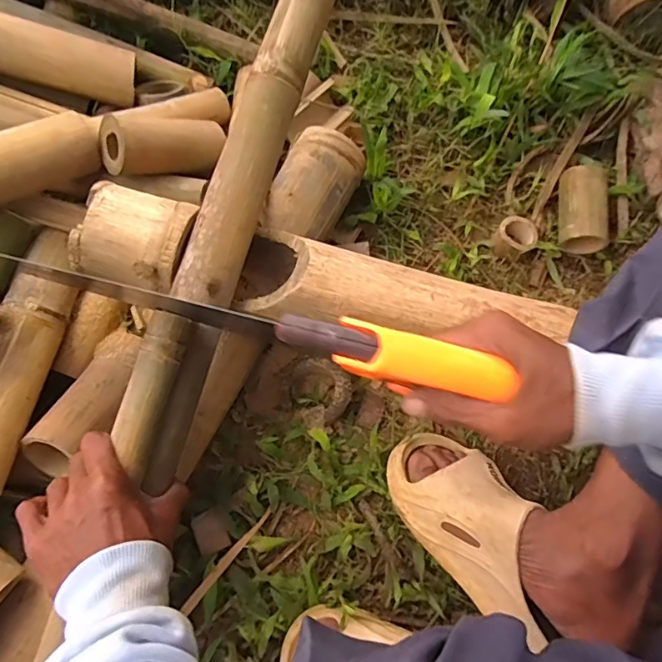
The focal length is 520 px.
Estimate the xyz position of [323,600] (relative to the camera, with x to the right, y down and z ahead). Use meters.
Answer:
(-0.008, 0.271, 0.524)

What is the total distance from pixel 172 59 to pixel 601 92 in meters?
0.554

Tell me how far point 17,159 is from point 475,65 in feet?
1.948

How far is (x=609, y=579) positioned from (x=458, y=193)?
0.447 meters

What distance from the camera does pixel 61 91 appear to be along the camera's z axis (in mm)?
604

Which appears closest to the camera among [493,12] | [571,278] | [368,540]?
[368,540]

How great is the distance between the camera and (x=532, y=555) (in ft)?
1.463

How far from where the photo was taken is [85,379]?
0.508 metres

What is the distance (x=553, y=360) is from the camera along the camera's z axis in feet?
0.970

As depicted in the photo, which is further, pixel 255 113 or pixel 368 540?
pixel 368 540

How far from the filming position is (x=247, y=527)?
0.533 meters

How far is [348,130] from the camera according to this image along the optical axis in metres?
0.685

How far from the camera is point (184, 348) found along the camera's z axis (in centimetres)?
42.5

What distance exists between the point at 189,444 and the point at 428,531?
0.244m

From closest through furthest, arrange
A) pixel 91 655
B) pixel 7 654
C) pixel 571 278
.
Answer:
pixel 91 655 → pixel 7 654 → pixel 571 278

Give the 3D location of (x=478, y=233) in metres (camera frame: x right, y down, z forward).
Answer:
(0.188, -0.125, 0.663)

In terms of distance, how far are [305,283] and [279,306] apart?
0.031 metres

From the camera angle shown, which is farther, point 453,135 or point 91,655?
point 453,135

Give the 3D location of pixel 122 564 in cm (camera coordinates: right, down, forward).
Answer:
(-14.4, 16.1, 35.9)

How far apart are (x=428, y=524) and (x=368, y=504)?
0.236ft

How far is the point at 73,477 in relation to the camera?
0.386 meters

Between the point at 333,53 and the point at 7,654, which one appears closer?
the point at 7,654

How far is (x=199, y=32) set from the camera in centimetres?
66.2
